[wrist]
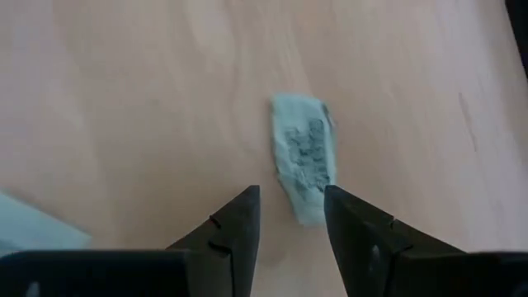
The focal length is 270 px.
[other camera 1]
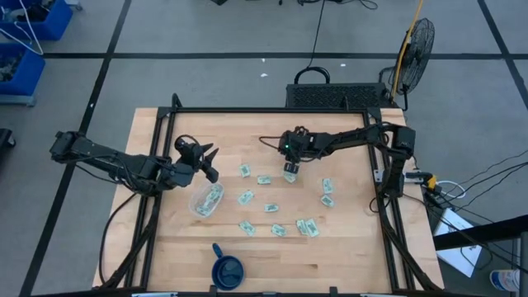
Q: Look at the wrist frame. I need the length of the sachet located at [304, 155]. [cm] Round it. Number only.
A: 6
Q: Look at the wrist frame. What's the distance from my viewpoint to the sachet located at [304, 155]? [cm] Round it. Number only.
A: 12
